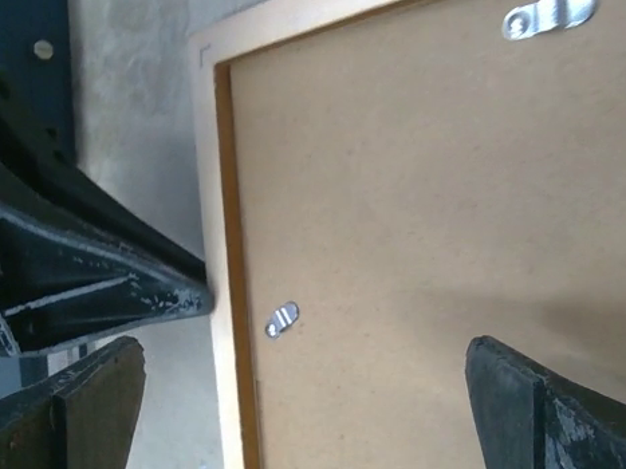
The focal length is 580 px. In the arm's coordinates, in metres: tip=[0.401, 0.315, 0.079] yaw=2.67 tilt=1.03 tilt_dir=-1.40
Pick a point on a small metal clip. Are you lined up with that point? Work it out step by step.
Small metal clip: at (558, 11)
Going straight down, the gripper lands at: (424, 319)
Offset right in the picture ≈ 0.040 m
Offset up in the picture ≈ 0.085 m
Picture right, in the arm's axes = (cos(yaw), sin(yaw)) = (cos(2.67), sin(2.67)) = (-0.891, 0.454)
Picture up, in the arm's axes = (-sin(yaw), cos(yaw)) = (-0.454, -0.891)
Move = offset right × picture right + offset up × picture up = 0.040 × (-0.891, 0.454) + 0.085 × (-0.454, -0.891) = (-0.074, -0.058) m
Target = tip + move = (0.401, 0.315) + (-0.074, -0.058) = (0.327, 0.257) m
Length of the move = √((-0.074)² + (-0.058)²) = 0.094 m
Lined up (within 0.02 m)? 0.094 ≥ 0.02, so no
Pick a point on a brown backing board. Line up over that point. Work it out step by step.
Brown backing board: at (578, 192)
Going straight down, the gripper lands at: (424, 319)
Offset right in the picture ≈ 0.045 m
Offset up in the picture ≈ 0.039 m
Picture right, in the arm's axes = (cos(yaw), sin(yaw)) = (cos(2.67), sin(2.67)) = (-0.891, 0.454)
Picture up, in the arm's axes = (-sin(yaw), cos(yaw)) = (-0.454, -0.891)
Move = offset right × picture right + offset up × picture up = 0.045 × (-0.891, 0.454) + 0.039 × (-0.454, -0.891) = (-0.058, -0.014) m
Target = tip + move = (0.401, 0.315) + (-0.058, -0.014) = (0.343, 0.301) m
Length of the move = √((-0.058)² + (-0.014)²) = 0.060 m
Lined up already (within 0.02 m)? 0.060 ≥ 0.02, so no
